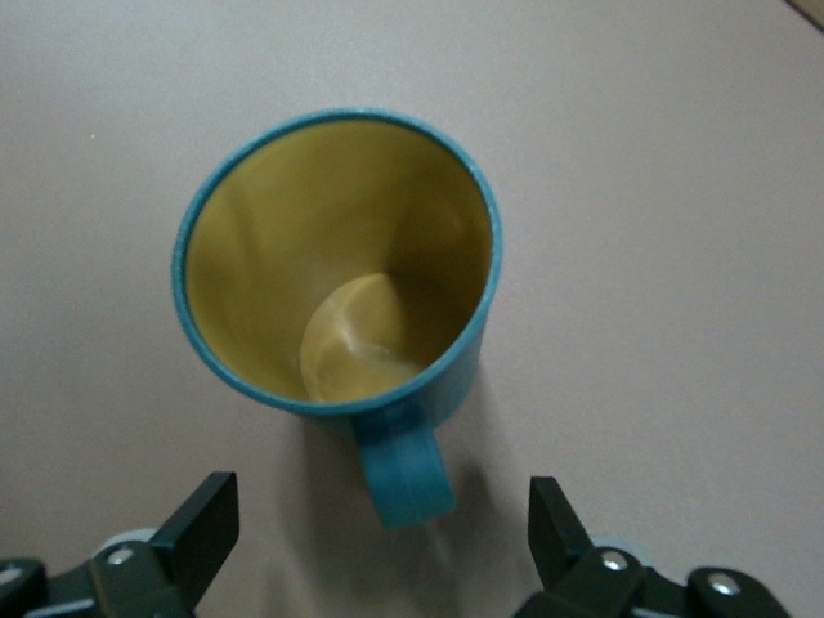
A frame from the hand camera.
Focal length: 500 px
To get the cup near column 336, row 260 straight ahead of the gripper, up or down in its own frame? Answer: up
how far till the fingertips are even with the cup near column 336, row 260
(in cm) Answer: 4.2 cm
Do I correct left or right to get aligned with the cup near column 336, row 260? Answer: left
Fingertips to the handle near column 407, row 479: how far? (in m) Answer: 0.060 m
